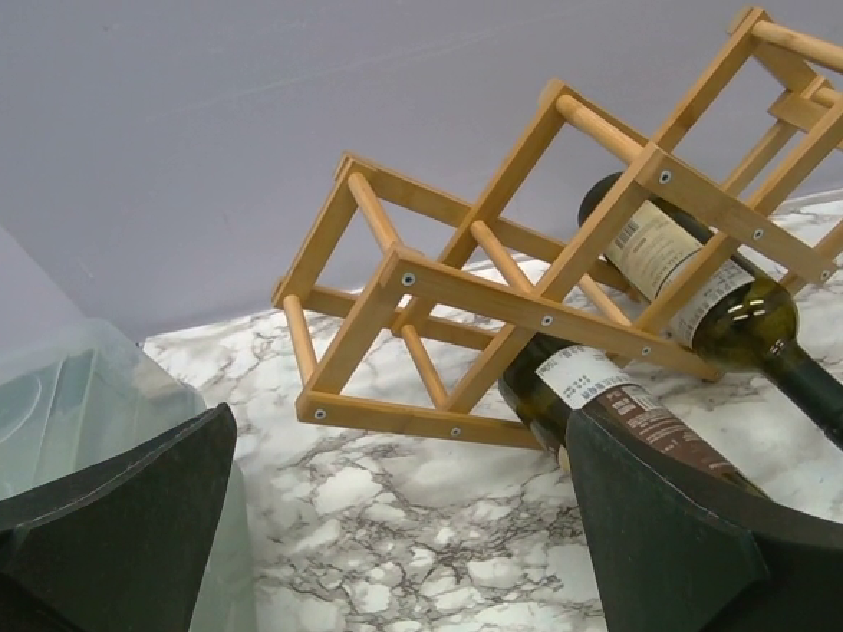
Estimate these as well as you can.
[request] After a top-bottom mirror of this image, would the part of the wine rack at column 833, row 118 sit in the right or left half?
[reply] Right
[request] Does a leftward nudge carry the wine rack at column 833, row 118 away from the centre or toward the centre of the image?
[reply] Toward the centre
